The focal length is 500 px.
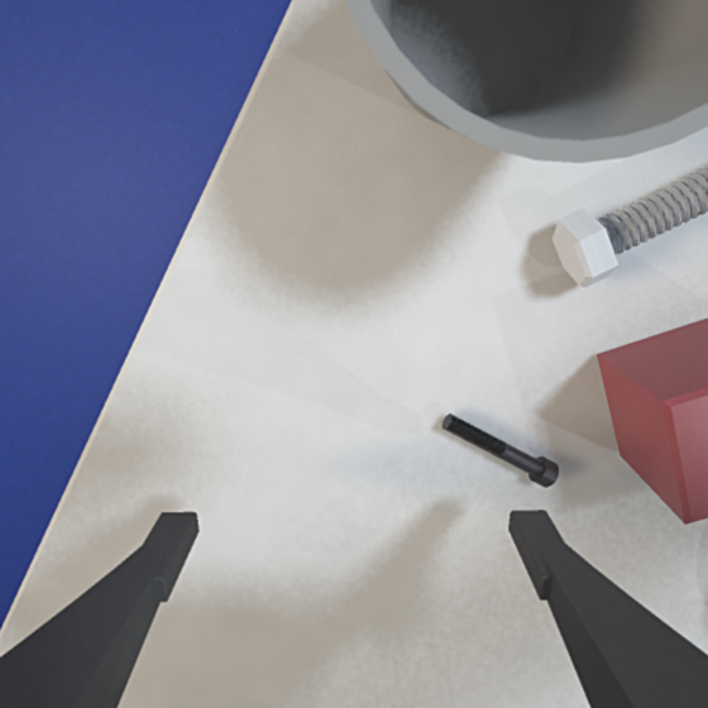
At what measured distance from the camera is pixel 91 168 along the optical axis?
975 mm

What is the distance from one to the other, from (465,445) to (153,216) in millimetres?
991

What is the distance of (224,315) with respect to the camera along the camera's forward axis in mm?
158

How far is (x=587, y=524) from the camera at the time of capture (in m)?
0.181

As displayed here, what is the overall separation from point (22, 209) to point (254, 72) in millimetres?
544

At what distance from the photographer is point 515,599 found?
0.193m

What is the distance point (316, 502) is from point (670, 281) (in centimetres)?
13.7

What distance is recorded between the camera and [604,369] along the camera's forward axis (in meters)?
0.156

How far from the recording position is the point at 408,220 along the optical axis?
0.484 ft

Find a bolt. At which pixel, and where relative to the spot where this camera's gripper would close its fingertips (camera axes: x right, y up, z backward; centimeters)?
(505, 450), offset (5.0, 1.6, -2.2)

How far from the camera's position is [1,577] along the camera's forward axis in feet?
4.296

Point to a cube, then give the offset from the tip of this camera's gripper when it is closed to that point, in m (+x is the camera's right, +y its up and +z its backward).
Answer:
[664, 414], offset (0.078, 0.033, 0.017)

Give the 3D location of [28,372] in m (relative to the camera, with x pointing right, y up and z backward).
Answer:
(-0.733, -0.041, -1.118)

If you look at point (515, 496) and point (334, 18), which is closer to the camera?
point (334, 18)

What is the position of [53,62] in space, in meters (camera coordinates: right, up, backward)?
(-0.554, 0.538, -0.916)

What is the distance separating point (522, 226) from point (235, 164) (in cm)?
8.6

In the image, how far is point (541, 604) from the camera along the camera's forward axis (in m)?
0.194

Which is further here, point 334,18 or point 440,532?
point 440,532

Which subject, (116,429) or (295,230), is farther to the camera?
(116,429)
